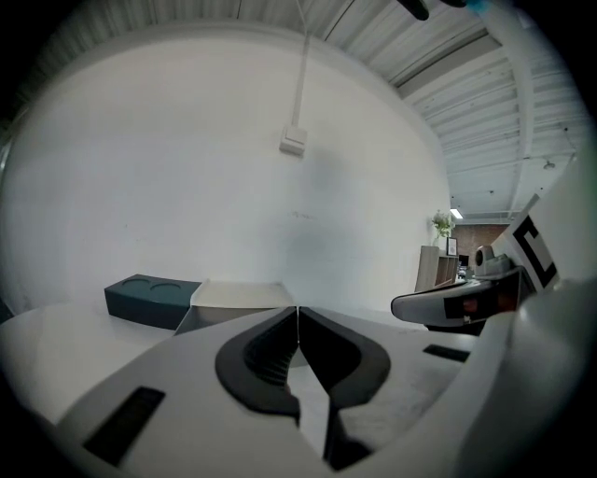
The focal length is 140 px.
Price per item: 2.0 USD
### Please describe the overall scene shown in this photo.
A wide-angle view shows an indoor space with a large plain white wall and a pale ridged ceiling. Black gripper fingers occupy the lower centre, with a dark green block-like object and an open, pale box-like object beyond them. On the right, the view extends to a further area with greenery and a section of brick wall.

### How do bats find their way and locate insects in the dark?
Many bats use echolocation, emitting high-pitched sounds and listening for the returning echoes.

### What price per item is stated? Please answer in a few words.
2.0 USD per item.

### Which object has the greater depth, the box seen at (240,297) or the point at (424,231)?
It would be the point at (424,231).

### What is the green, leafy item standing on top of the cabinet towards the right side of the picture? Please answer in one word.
Plant

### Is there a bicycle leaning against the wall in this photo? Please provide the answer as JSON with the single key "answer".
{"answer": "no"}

